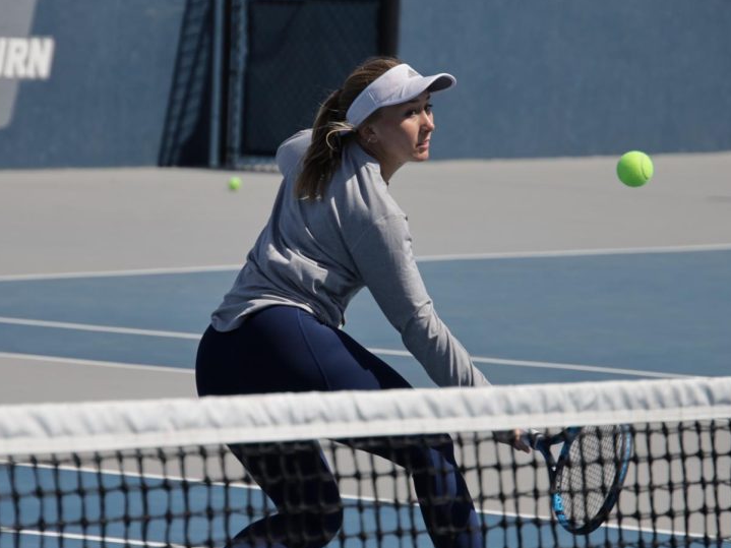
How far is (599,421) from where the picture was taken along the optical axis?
319 inches

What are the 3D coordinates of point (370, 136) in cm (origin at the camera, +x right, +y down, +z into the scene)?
(1, -32, 922)

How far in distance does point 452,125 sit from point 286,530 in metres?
32.0

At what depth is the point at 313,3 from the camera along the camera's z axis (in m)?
38.9

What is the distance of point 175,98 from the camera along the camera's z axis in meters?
38.2

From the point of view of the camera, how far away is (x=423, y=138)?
938cm

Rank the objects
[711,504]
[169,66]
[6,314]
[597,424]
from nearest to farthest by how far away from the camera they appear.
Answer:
1. [597,424]
2. [711,504]
3. [6,314]
4. [169,66]

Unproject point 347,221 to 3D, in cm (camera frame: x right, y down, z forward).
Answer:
(-4, -12, 889)

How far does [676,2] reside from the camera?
43672mm

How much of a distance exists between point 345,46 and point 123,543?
92.0 ft

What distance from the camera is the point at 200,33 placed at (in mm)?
38345

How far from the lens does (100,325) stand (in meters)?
20.1

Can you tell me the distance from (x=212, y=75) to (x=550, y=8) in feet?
15.5

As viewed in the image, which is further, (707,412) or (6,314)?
(6,314)

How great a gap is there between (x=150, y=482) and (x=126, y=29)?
2416cm

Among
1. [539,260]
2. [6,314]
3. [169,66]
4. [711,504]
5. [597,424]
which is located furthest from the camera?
[169,66]

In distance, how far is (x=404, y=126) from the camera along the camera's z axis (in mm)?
9228

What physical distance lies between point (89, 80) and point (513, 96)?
6257mm

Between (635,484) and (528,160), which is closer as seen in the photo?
(635,484)

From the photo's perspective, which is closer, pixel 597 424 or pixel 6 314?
pixel 597 424

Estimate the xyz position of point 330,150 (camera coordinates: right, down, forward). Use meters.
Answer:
(-0.08, -0.28, 9.09)

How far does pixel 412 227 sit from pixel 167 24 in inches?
342

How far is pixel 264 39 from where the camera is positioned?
38.7 m
